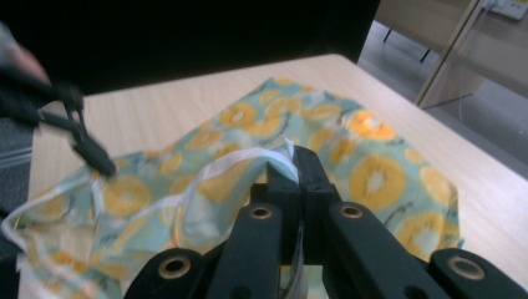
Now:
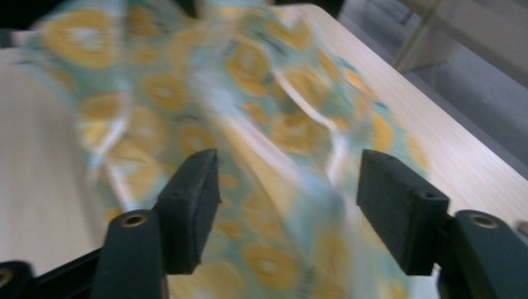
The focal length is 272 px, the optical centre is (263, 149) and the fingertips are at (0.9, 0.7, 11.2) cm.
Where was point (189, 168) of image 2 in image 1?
[272, 223]
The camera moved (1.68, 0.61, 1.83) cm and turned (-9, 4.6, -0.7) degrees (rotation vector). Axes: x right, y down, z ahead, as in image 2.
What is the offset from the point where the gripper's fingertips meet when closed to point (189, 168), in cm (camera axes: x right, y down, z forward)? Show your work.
Same point in image 1: (272, 223)
Lens distortion: small
With the camera's turn undone = (272, 223) rotated by (9, -4.6, 0.7) degrees = (250, 179)
Disparity in x = 250 - 189 = 61 px
Pixels from centre = 250 - 263 = -13 px
Depth = (focal length · move right - pixels from centre · move ahead) / disparity = (272 · 1.68 - (-13) · 1.83) / 61 = (456.96 - (-23.79)) / 61 = 480.75 / 61 = 7.9 cm
Right of the camera = (x - centre x) · depth / focal length = (189 - 263) · 7.9 / 272 = -2.1 cm
Down from the camera = (y - centre y) · depth / focal length = (168 - 149) · 7.9 / 272 = 0.6 cm
Offset = (right, down, depth) - fingertips = (-2.1, 0.6, 7.9) - (0.9, 0.7, 11.2) = (-3.0, -0.1, -3.3) cm
Between the fingers? maybe
